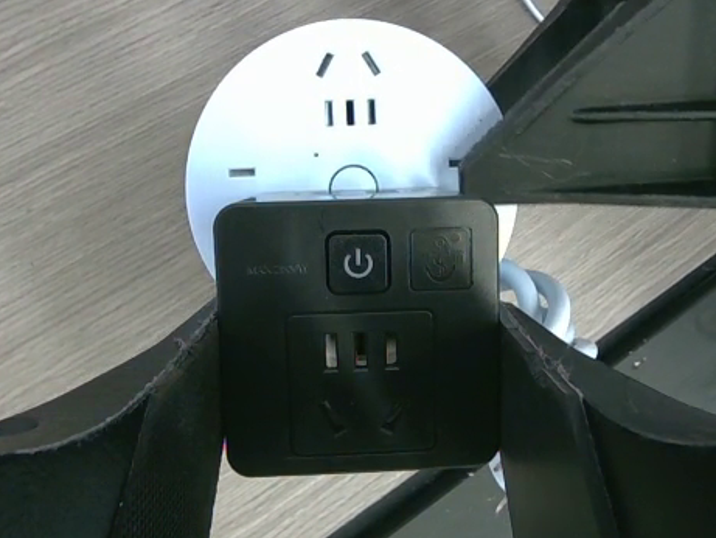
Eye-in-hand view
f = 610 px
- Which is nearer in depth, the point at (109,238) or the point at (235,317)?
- the point at (235,317)
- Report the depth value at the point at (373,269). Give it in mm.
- 126 mm
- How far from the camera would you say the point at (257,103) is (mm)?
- 178 mm
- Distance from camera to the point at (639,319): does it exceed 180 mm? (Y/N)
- Y
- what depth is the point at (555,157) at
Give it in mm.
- 163 mm
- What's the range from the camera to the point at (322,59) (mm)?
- 176 mm
